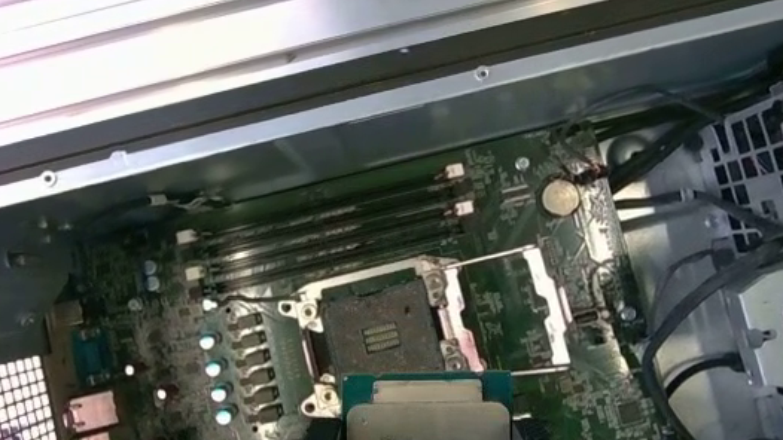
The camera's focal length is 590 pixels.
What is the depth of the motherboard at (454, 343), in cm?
31.2
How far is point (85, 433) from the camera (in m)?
0.293
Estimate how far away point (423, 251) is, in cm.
32.5
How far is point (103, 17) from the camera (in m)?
0.362
